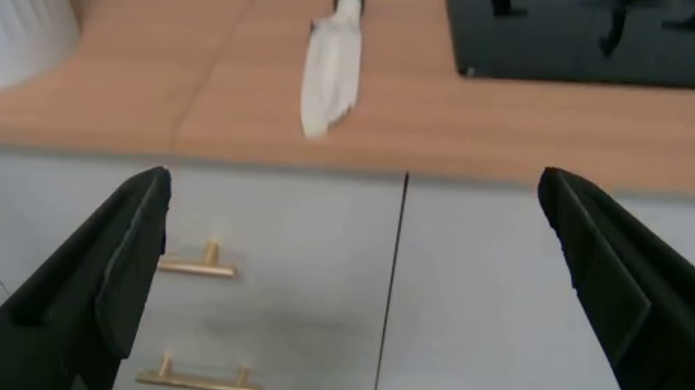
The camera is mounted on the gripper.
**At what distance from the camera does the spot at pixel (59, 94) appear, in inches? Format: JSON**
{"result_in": 13.6}

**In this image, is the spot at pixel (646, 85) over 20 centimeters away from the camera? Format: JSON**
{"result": true}

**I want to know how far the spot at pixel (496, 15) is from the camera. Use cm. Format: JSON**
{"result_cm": 42.5}

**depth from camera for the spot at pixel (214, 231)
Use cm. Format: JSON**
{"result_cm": 42.2}

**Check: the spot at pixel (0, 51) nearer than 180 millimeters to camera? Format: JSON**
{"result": false}

